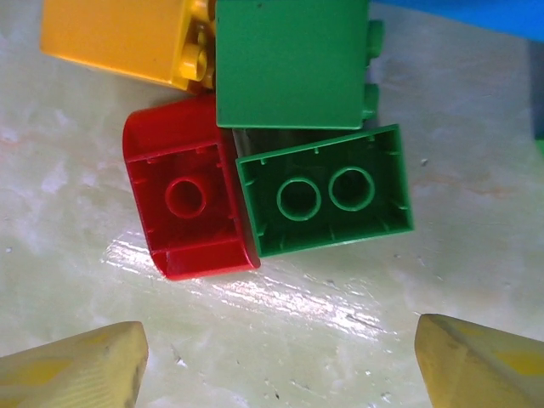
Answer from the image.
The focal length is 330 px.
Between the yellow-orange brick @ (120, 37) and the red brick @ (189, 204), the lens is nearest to the yellow-orange brick.
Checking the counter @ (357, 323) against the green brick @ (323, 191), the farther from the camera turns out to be the counter.
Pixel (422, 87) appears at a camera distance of 111 mm.
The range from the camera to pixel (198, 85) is 104 mm.
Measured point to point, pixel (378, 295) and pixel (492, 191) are 55 mm apart.
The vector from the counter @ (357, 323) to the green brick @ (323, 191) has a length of 60 mm.
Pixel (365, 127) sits 115 mm from the camera.
